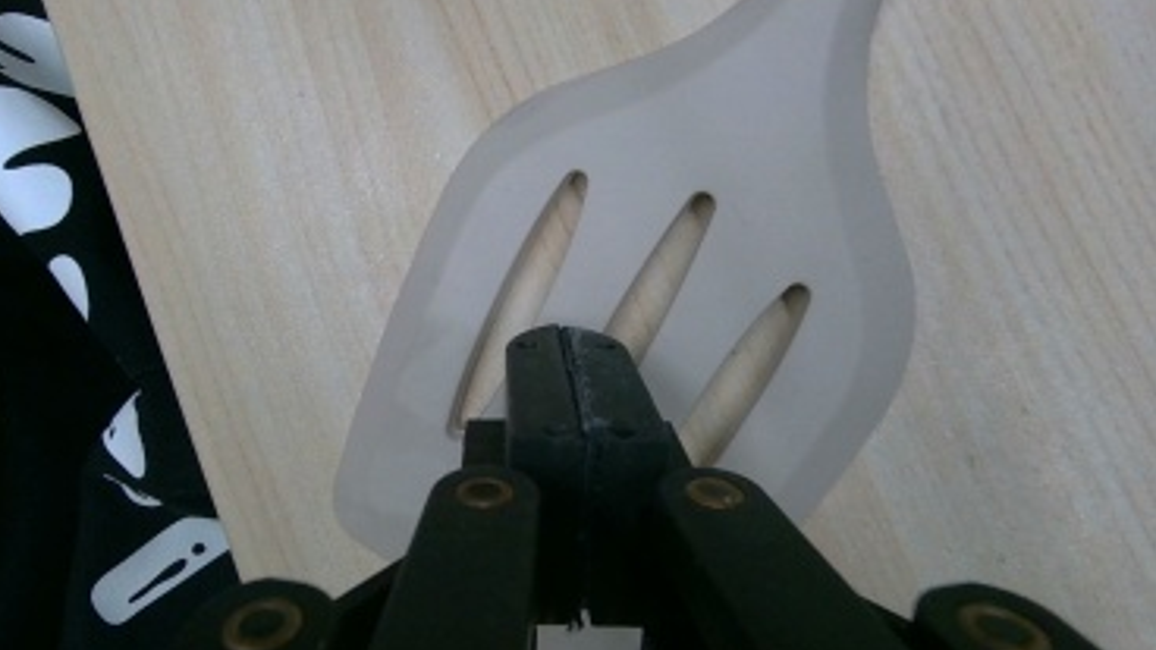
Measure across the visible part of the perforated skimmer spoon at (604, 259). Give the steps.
Actual size ≈ 7.9 cm
Endpoints: (409, 270), (898, 243)
Size in the image = √((898 − 409)² + (270 − 243)²) = 490 px
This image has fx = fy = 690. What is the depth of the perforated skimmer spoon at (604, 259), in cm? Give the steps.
Distance = focal length × actual size / size in the image = 690 × 7.9 / 490 = 11.1 cm
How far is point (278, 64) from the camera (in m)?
0.13
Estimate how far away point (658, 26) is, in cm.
11.3
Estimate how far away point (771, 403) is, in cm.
10.9
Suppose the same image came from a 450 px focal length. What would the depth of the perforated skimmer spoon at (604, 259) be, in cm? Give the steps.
Distance = focal length × actual size / size in the image = 450 × 7.9 / 490 = 7.3 cm
